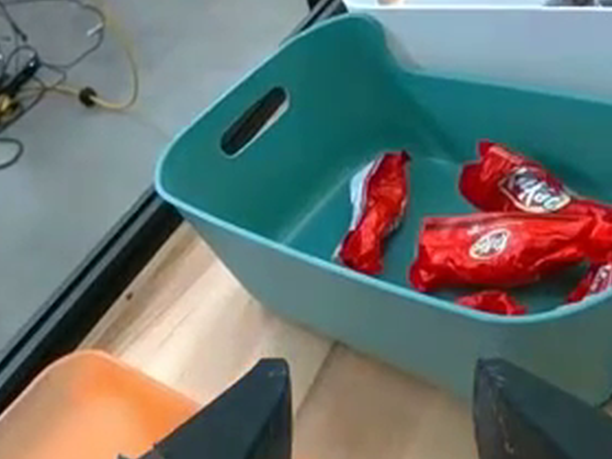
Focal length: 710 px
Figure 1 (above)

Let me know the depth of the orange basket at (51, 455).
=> Estimated at 25.5 cm.
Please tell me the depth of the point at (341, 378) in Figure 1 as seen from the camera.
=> Somewhere near 29.4 cm.
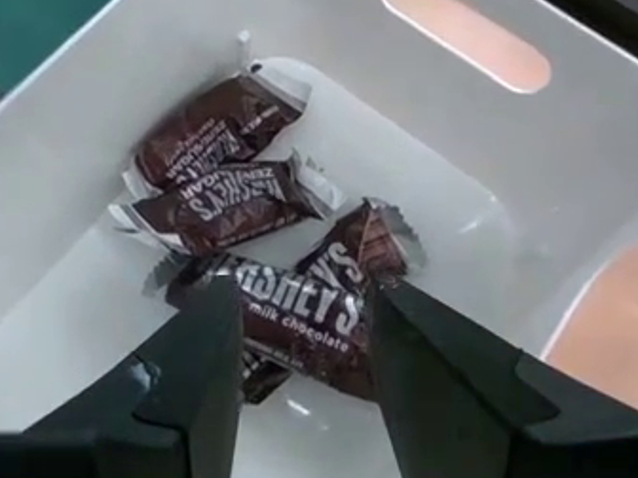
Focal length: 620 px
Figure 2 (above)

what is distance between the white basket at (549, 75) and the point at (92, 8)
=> 16.6 cm or so.
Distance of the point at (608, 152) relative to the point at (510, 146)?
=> About 3.5 cm.
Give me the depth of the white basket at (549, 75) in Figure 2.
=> About 17.9 cm from the camera.
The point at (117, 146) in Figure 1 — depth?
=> Close to 233.1 cm.
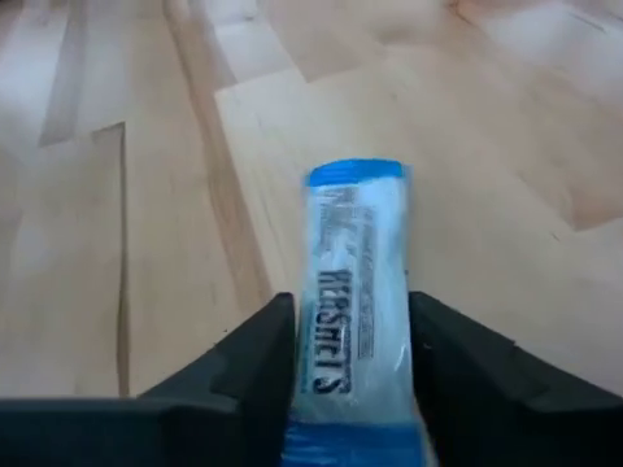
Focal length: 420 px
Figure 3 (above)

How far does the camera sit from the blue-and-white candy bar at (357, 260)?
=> I'd say 9.6 cm.
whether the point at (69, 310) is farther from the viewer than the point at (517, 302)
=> yes
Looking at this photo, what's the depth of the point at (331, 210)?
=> 10.5 cm, roughly.
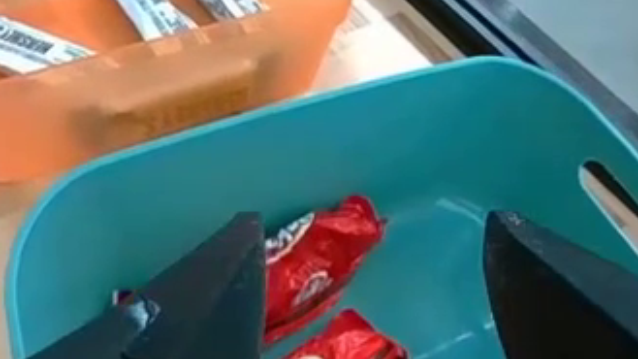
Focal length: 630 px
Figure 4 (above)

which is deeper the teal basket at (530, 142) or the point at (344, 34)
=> The point at (344, 34).
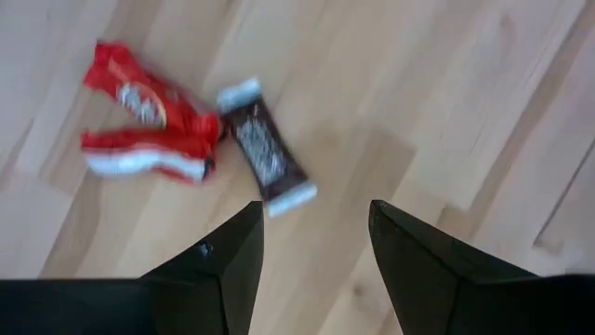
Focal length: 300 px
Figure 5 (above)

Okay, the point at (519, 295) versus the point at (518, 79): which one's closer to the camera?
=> The point at (519, 295) is closer to the camera.
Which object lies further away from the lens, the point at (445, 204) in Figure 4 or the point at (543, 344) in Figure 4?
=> That's the point at (445, 204) in Figure 4.
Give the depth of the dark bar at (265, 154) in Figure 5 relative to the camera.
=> It's about 17.1 cm away.
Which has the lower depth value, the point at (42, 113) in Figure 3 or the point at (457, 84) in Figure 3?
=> Should be the point at (457, 84) in Figure 3.
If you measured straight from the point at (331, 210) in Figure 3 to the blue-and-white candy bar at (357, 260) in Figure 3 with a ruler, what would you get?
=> I get 1.6 cm.
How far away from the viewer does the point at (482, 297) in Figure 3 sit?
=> Somewhere near 10.2 cm.
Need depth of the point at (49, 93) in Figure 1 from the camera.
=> Estimated at 279.1 cm.
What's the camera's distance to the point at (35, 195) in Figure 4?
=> Roughly 26.7 cm.
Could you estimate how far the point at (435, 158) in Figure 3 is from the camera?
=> Maybe 13.5 cm.
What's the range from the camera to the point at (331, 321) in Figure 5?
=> 18.7 cm from the camera.
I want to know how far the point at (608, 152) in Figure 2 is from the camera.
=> It's about 17.1 cm away.
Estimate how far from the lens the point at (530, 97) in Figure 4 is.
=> 24.7 cm or so.
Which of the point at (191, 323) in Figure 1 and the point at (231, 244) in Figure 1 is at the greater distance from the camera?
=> I think the point at (191, 323) in Figure 1.
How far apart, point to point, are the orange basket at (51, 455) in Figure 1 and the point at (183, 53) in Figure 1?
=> It comes to 256.4 cm.
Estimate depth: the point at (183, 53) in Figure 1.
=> 268.5 cm or so.
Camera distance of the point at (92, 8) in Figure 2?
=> 23.0 cm from the camera.
